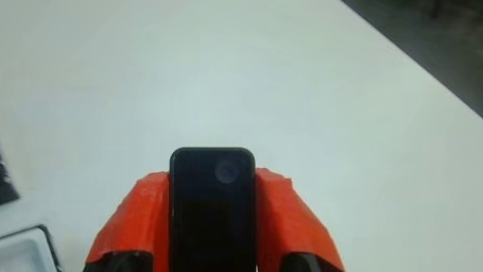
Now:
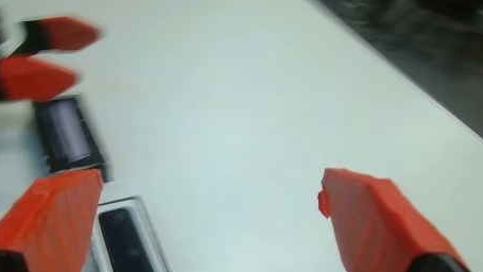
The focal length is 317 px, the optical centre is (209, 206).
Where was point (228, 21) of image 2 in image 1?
out of view
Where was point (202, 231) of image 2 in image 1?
hidden
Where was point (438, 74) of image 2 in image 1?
[420, 18]
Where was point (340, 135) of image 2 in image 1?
[303, 110]
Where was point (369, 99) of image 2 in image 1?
[339, 61]
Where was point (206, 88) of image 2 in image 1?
[143, 64]
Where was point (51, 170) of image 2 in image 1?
out of view
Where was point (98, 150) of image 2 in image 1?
out of view
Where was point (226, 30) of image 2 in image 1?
out of view
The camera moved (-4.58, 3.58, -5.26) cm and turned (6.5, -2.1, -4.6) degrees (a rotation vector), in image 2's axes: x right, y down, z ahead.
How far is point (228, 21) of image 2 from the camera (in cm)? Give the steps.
In image 1: out of view, so can't triangulate
Estimated depth ≈ 56.8 cm
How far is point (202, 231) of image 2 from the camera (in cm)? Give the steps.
In image 1: hidden, so can't triangulate
Estimated depth ≈ 29.1 cm
